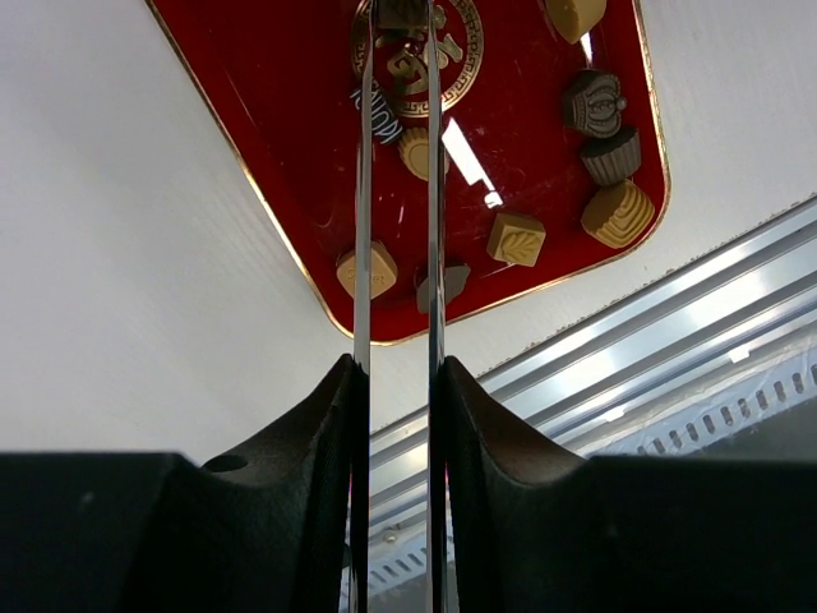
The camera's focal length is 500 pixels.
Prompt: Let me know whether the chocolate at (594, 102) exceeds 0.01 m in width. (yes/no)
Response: Yes

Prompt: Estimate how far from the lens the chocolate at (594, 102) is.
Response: 0.207 m

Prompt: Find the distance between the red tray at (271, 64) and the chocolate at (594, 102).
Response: 0.136 m

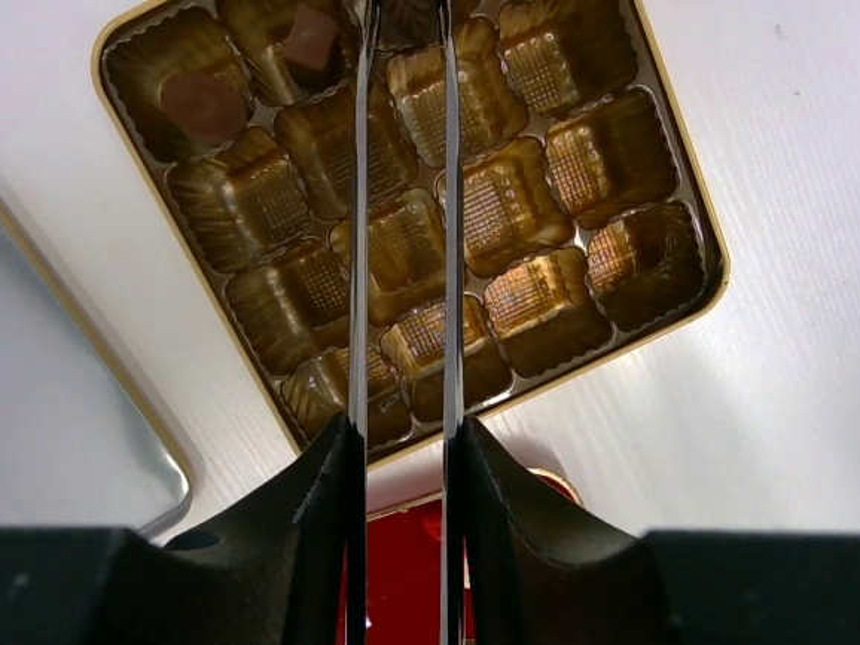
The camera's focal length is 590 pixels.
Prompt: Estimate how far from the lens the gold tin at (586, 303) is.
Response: 0.250 m

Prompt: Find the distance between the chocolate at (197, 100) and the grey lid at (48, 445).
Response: 0.177 m

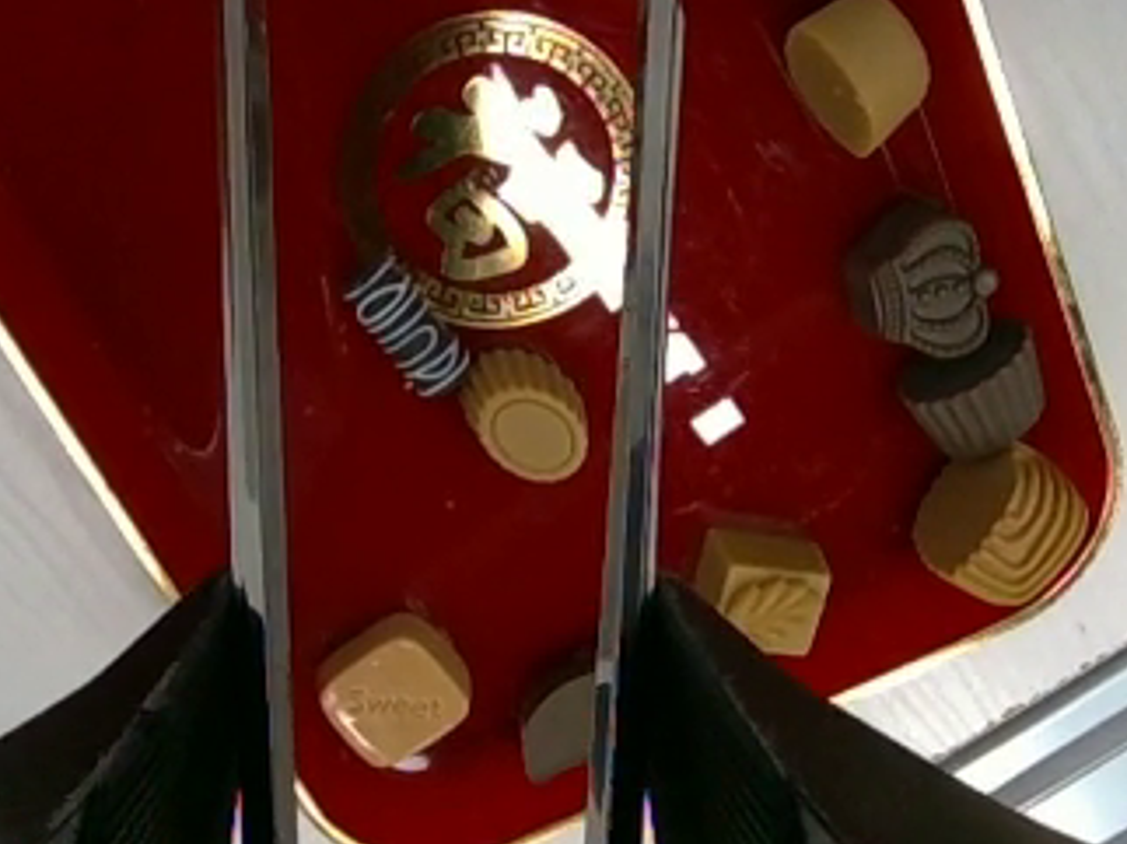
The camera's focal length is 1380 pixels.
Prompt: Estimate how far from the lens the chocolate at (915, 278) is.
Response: 0.241 m

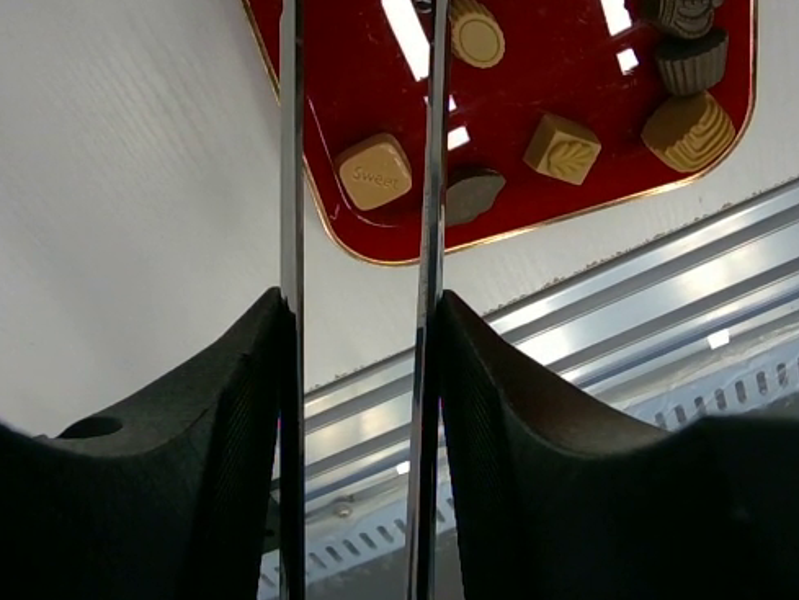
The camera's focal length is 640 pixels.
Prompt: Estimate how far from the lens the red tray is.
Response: 0.238 m

